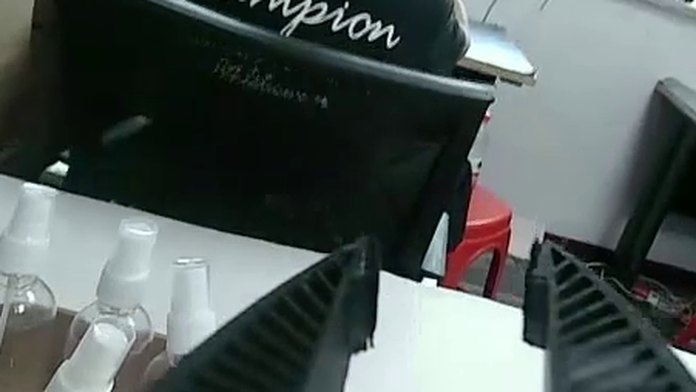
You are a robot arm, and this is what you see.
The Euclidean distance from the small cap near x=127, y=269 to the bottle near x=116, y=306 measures 2.1 cm.
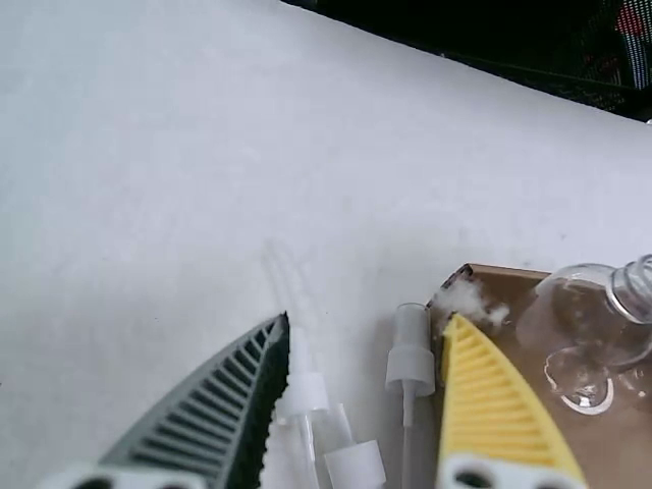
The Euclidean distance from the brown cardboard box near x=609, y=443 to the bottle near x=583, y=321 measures 10.0 cm.
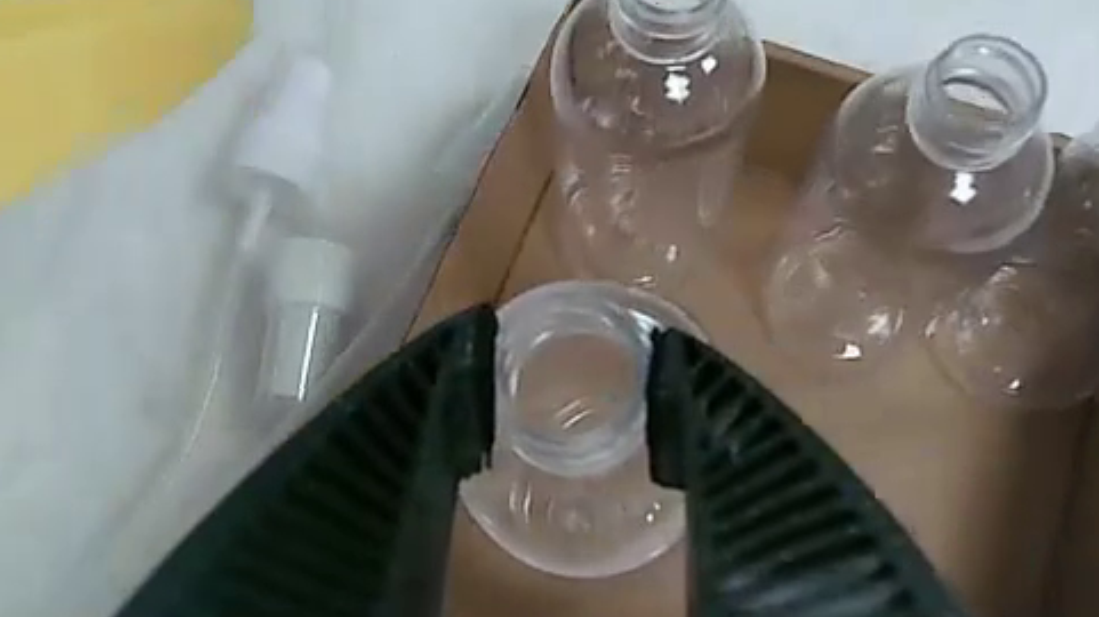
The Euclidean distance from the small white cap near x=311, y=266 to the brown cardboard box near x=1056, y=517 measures 20.1 cm.
